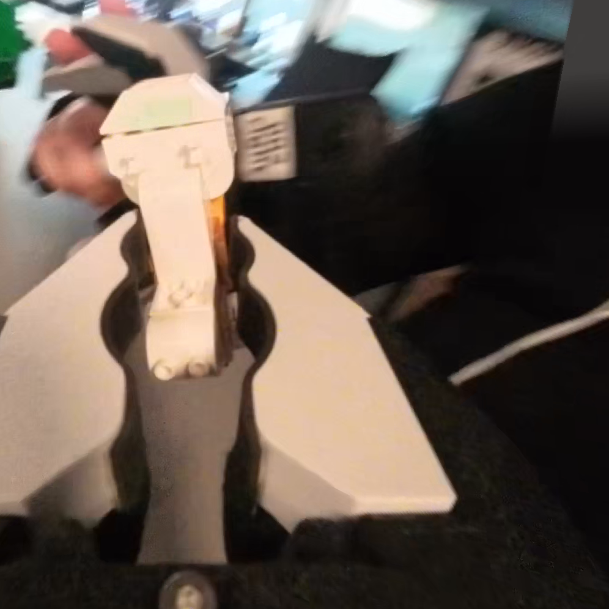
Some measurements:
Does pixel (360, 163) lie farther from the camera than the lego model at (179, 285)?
yes
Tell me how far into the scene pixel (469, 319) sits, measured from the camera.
32.0 centimeters, roughly.
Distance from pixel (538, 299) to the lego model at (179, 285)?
Around 23.4 centimeters, point to point.
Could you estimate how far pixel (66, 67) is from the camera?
17.0 centimeters from the camera.
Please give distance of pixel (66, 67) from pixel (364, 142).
Close to 14.9 centimeters.
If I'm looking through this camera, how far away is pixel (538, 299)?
Around 30.2 centimeters.
